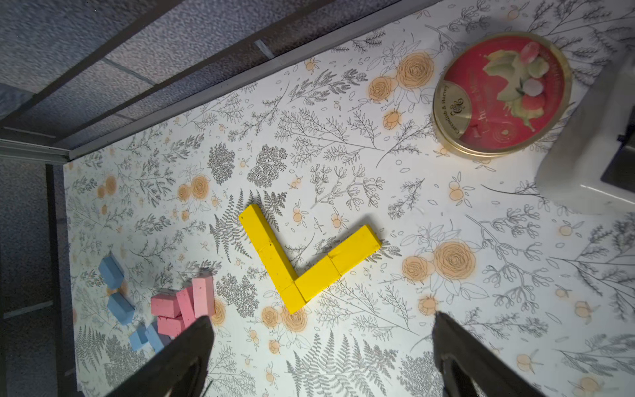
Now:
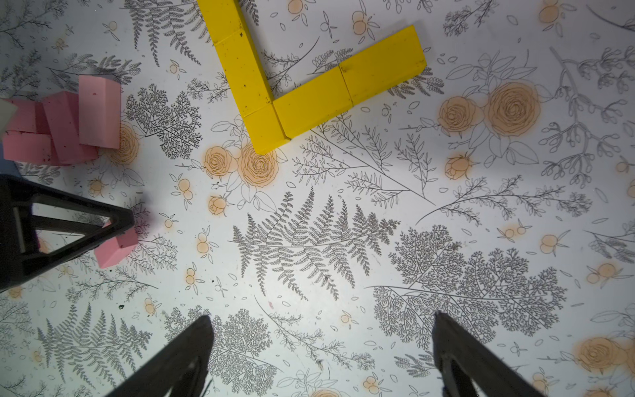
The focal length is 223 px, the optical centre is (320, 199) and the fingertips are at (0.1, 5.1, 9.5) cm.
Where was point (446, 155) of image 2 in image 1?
[416, 298]
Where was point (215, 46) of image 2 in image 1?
[258, 253]
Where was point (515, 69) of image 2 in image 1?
[446, 233]
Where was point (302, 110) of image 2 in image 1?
[312, 283]
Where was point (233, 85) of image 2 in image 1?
[271, 274]
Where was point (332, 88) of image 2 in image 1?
[327, 268]
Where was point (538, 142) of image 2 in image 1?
[482, 281]
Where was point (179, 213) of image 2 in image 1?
[252, 354]
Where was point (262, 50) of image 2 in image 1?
[284, 245]
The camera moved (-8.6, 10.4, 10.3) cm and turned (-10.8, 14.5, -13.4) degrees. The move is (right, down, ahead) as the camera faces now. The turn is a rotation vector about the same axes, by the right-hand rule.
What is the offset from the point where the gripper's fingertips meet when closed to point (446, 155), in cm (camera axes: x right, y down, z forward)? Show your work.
Same point in image 1: (416, 298)
Lens distortion: small
Corrected for the turn = (416, 298) rotated by (10.8, -14.5, 13.4) degrees = (334, 258)
Shift in x = 334 - 446 = -112 px
Pixels from centre = 334 - 320 = 14 px
Depth = (focal length * move right - pixels from centre * move ahead) / shift = (223 * (-8.6) - 14 * 10.3) / (-112) = (-1917.8 - 144.2) / (-112) = -2062 / (-112) = 18.4 cm
Right of the camera ≈ 10.4 cm
Down from the camera ≈ -3.4 cm
From the fingertips = (right, down, depth) - fingertips = (10.4, -3.4, 18.4) - (0.1, 5.1, 9.5) = (10.3, -8.5, 8.9) cm
If I closed now, would that point be between the fingertips? no
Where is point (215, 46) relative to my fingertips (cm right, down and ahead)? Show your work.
Same point in image 1: (258, 253)
Lens distortion: small, but non-square pixels can throw off triangulation
Estimated depth ≈ 19.0 cm
Right of the camera ≈ -9.0 cm
Down from the camera ≈ -12.2 cm
From the fingertips = (right, down, depth) - fingertips = (-9.0, -12.2, 19.0) - (0.1, 5.1, 9.5) = (-9.1, -17.3, 9.5) cm
If I closed now, would that point be between the fingertips? no
